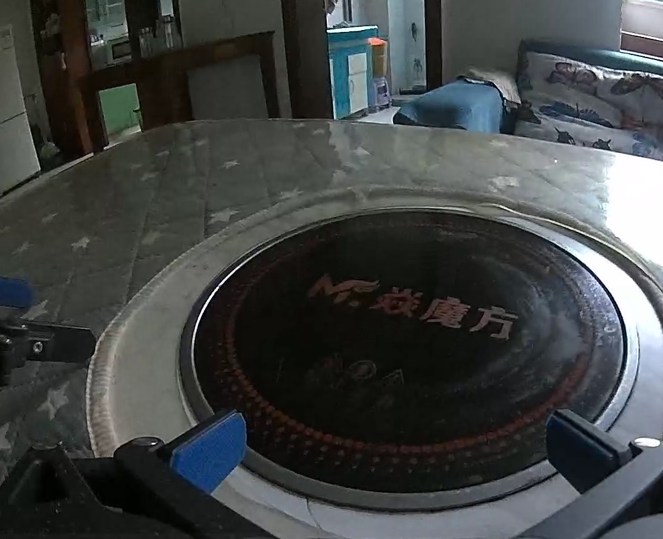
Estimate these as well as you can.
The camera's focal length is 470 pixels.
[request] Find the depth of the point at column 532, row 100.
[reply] 148.1 centimeters
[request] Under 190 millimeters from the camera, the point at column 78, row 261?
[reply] No
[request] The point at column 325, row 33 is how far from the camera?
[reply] 236.5 centimeters
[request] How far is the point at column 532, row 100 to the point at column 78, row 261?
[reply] 158.3 centimeters
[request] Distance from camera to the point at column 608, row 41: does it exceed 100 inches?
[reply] No
